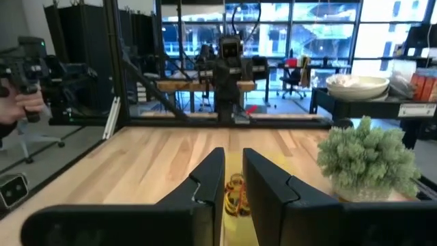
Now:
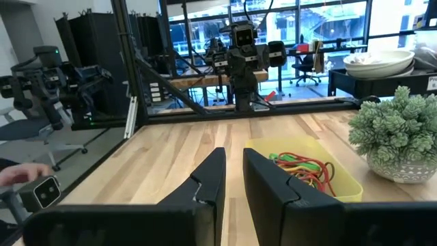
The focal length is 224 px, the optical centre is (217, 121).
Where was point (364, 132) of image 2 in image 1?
[329, 156]
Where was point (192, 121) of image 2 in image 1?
[174, 126]
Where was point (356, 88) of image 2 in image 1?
[335, 107]
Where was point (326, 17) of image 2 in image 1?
[316, 34]
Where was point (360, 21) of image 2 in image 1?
[348, 42]
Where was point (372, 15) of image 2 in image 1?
[358, 38]
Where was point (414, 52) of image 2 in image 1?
[389, 80]
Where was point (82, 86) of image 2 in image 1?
[65, 81]
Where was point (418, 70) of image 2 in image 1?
[392, 96]
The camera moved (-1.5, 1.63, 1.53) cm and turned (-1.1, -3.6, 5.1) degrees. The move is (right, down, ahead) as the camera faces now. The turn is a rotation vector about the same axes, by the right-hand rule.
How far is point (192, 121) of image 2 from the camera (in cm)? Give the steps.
Match in image 1: (174, 126)
Lens distortion: small
Without the rotation = (174, 126) rotated by (1.1, 3.6, -5.1) degrees = (189, 125)
Parallax in y = 125 - 121 = 4 px, too small to triangulate
Depth ≈ 78.0 cm
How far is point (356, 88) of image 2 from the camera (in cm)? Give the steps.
Match in image 1: (335, 107)
Lens distortion: small
Without the rotation = (335, 107) rotated by (1.1, 3.6, -5.1) degrees = (352, 91)
Parallax in x = 352 - 356 = -4 px, too small to triangulate
Depth ≈ 119.4 cm
